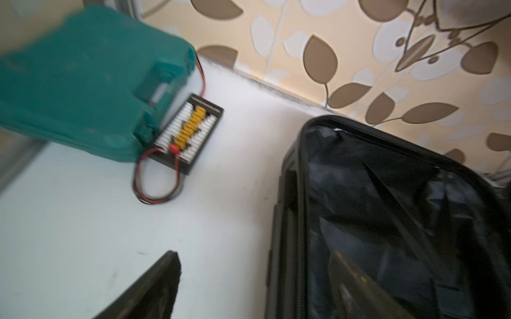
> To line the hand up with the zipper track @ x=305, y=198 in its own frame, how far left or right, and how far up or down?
2.2 inches to the right, then 1.5 inches down
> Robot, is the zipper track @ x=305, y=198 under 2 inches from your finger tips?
No
